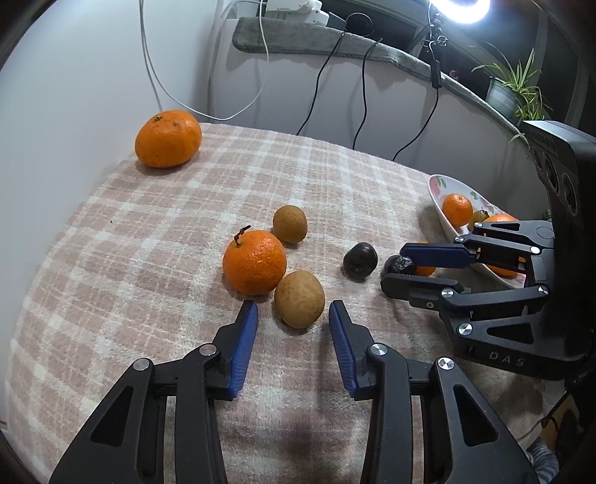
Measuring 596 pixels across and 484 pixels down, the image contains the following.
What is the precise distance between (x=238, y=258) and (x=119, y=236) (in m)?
0.11

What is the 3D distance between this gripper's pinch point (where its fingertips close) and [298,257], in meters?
0.04

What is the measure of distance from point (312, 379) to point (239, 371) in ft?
0.15

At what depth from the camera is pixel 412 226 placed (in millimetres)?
208

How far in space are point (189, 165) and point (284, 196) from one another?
0.354ft

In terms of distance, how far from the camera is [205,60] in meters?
0.31

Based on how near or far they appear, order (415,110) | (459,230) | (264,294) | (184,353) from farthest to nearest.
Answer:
(415,110)
(459,230)
(264,294)
(184,353)

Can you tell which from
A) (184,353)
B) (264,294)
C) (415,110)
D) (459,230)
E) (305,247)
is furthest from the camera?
(415,110)

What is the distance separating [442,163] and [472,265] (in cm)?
42.5

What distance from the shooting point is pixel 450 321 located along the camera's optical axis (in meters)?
0.09

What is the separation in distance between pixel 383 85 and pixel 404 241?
1.218ft

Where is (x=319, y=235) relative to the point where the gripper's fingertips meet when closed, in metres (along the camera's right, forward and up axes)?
(0.020, 0.045, 0.044)

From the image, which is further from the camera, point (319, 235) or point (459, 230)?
point (459, 230)

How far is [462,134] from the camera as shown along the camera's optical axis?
0.39 m

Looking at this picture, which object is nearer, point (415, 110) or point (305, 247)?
point (305, 247)

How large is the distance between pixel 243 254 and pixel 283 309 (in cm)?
3.5

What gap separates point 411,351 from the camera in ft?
0.39

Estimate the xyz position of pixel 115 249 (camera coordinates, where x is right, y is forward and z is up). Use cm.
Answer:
(-12.7, 12.7, -0.2)

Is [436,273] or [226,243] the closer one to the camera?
[226,243]

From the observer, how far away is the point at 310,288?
0.11 meters

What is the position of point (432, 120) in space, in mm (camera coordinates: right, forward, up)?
(312, 387, 287)

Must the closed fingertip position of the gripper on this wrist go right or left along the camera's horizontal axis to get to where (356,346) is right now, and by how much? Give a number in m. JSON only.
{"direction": "right", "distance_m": 0.024}

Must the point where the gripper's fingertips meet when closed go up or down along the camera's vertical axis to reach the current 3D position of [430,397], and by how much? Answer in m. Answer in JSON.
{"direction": "down", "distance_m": 0.019}

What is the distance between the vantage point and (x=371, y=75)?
34.1cm

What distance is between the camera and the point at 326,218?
0.19 meters

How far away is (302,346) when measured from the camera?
0.12m

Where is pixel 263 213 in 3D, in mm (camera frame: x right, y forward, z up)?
(-24, 179, 27)
